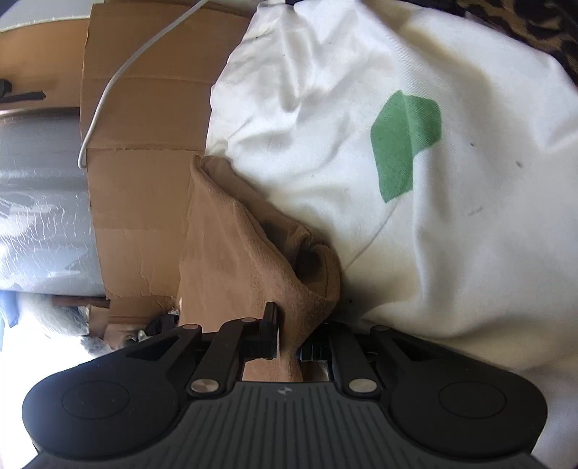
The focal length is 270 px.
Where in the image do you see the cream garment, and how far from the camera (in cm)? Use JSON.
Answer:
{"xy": [452, 235], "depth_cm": 6.9}

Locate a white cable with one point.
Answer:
(119, 72)

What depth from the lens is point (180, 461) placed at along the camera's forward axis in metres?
0.03

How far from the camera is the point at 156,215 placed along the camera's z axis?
19.09 inches

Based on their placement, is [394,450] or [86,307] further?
[86,307]

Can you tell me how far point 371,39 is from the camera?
91 mm

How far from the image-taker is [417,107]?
0.232 feet

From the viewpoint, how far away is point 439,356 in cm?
6.8

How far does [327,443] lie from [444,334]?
0.05m

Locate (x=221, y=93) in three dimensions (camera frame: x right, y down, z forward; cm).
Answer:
(-7.3, -16.5, 25.4)

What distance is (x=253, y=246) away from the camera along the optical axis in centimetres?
13.6

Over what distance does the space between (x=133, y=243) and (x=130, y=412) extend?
0.58 meters

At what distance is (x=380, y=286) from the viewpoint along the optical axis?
0.331ft

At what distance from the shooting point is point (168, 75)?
27.8 cm

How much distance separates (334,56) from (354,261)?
0.11 meters

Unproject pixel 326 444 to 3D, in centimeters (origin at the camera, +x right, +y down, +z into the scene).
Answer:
(0.7, 3.7, 3.9)

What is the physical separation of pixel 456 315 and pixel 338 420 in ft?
0.15

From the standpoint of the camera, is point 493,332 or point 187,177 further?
point 187,177

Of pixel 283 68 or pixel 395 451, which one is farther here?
pixel 283 68
